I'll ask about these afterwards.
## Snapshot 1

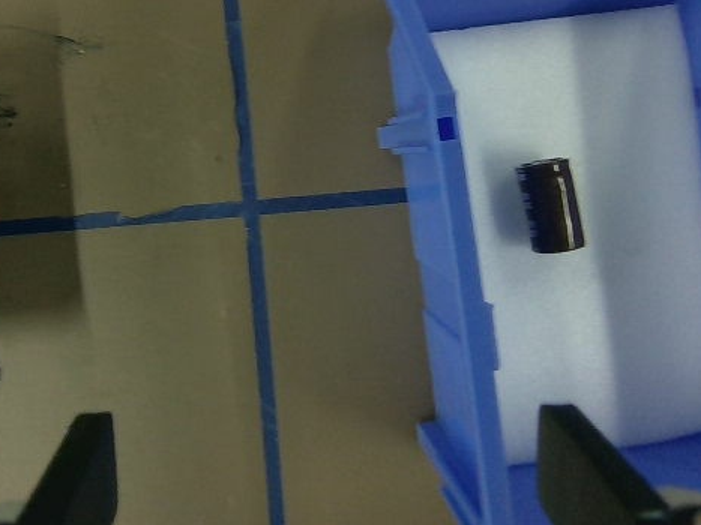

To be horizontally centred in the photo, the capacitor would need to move left.
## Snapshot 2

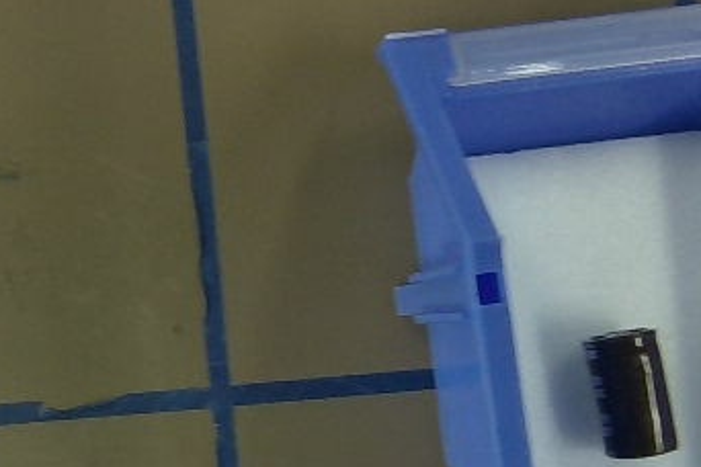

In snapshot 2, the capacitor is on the right.
